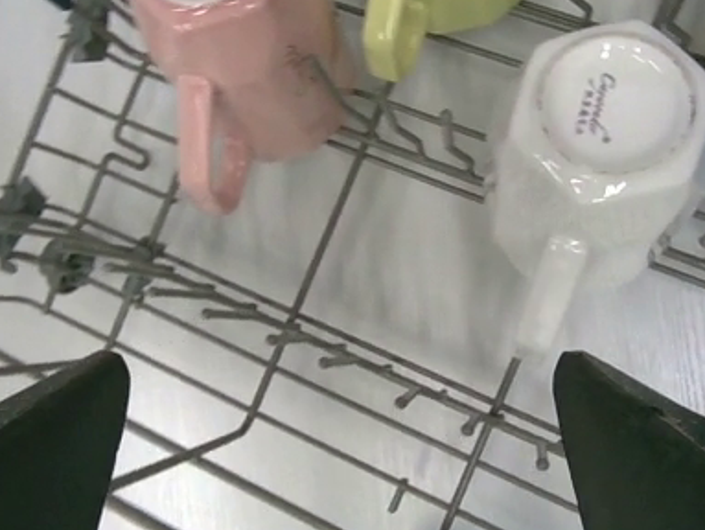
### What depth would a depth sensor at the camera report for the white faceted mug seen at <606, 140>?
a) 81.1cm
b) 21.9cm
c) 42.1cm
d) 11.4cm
b)

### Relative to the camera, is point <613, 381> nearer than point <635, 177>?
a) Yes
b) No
a)

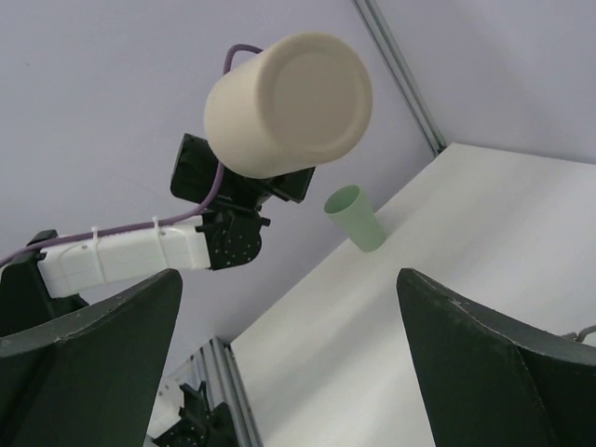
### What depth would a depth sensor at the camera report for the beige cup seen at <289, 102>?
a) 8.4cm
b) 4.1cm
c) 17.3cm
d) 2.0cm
c)

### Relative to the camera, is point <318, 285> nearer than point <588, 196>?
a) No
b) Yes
a)

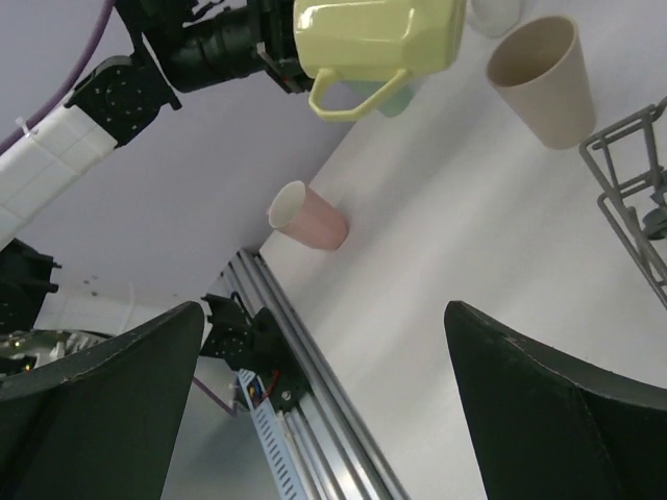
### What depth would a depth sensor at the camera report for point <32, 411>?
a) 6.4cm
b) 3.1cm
a)

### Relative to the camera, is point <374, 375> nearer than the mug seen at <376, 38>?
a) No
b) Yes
a)

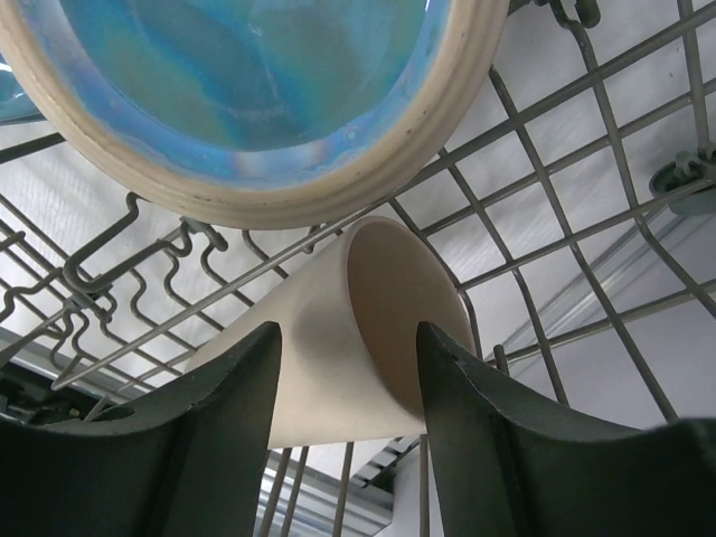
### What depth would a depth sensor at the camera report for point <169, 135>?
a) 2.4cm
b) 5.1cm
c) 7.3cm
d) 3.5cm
c)

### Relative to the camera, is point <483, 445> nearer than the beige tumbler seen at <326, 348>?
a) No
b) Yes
b)

